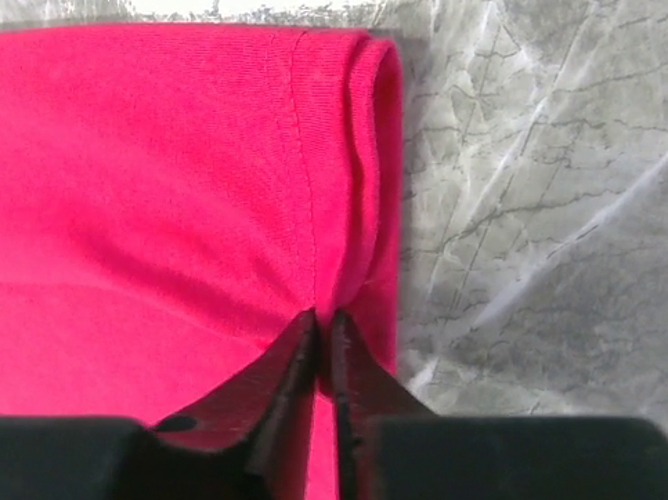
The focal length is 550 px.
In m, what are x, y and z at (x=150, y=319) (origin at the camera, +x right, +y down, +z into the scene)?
(-0.062, 0.023, 0.183)

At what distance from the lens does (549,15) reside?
107 millimetres

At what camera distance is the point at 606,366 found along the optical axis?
0.131 meters

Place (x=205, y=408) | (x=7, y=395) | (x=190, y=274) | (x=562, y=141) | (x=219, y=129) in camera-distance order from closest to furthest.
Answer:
(x=205, y=408) < (x=562, y=141) < (x=219, y=129) < (x=190, y=274) < (x=7, y=395)

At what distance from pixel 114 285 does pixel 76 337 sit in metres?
0.046

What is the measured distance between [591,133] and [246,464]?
0.093 meters

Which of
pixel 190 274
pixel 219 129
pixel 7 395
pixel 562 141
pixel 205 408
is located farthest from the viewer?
pixel 7 395

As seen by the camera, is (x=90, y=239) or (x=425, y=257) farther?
(x=90, y=239)

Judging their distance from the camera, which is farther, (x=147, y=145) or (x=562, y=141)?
(x=147, y=145)

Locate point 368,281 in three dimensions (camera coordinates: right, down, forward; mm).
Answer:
(9, 8, 138)

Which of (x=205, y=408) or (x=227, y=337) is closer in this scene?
(x=205, y=408)

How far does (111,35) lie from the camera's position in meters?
0.141

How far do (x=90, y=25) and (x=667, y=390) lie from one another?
0.173m

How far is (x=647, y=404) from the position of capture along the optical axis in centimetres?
13.1

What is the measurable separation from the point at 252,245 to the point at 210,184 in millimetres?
19

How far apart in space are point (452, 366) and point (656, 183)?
0.223ft

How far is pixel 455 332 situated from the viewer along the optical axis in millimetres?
143

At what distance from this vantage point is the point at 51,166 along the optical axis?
6.52 inches

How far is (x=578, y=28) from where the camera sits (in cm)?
10.6

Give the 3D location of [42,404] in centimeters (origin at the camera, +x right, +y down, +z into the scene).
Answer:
(-12.3, 6.5, 22.9)

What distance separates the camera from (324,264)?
13.7 centimetres

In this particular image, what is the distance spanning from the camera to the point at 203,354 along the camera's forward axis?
0.180 metres

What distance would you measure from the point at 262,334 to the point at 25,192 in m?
0.089
